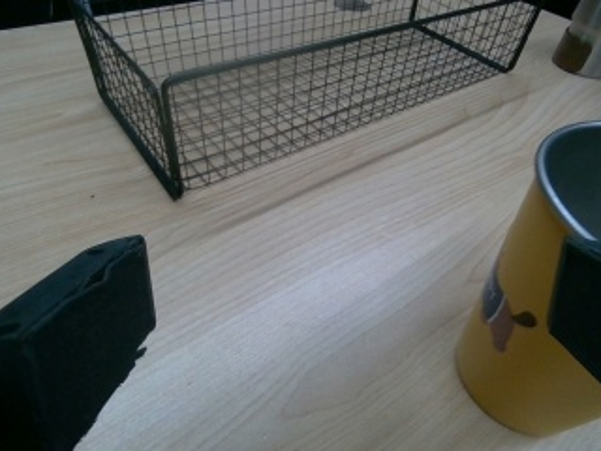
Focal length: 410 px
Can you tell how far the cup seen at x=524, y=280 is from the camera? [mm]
About 130 mm from the camera.
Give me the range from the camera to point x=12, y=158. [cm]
About 27.8 cm.
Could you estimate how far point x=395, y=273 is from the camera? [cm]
Its depth is about 23.3 cm.
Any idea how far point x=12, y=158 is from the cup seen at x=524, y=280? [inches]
12.3 in
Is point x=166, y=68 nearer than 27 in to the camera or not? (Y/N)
Y
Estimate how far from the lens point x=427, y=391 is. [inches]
Maybe 7.4 in.
